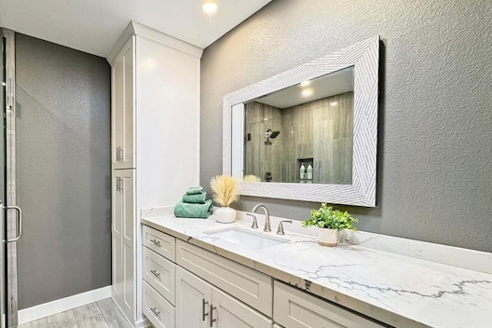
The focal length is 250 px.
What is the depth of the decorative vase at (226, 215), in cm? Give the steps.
Endpoints: (213, 214), (236, 214)
Physical size ≈ 17.3 cm
Size in the image = 236 - 213 = 23 px
Depth = focal length · physical size / size in the image = 250 · 17.3 / 23 = 188.0 cm
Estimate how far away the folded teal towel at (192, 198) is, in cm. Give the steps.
Endpoints: (181, 200), (206, 197)
Physical size ≈ 21.1 cm
Size in the image = √((206 - 181)² + (200 - 197)²) = 25 px
Depth = focal length · physical size / size in the image = 250 · 21.1 / 25 = 211.0 cm
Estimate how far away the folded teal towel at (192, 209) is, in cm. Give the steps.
Endpoints: (173, 211), (212, 209)
Physical size ≈ 31.7 cm
Size in the image = √((212 - 173)² + (211 - 209)²) = 39 px
Depth = focal length · physical size / size in the image = 250 · 31.7 / 39 = 203.2 cm
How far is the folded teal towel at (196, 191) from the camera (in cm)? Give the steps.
Endpoints: (185, 193), (204, 190)
Physical size ≈ 16.4 cm
Size in the image = √((204 - 185)² + (193 - 190)²) = 19 px
Depth = focal length · physical size / size in the image = 250 · 16.4 / 19 = 215.8 cm
